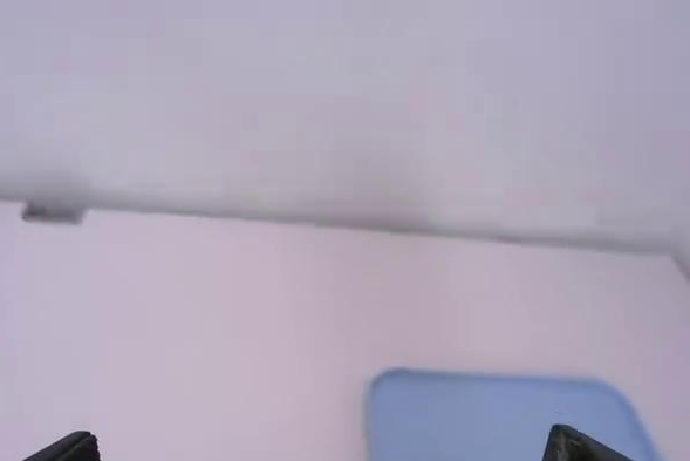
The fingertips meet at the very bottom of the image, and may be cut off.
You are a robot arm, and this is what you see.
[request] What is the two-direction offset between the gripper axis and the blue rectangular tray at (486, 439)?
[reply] right 6 inches / down 9 inches
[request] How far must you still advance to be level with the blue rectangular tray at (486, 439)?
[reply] 10 inches
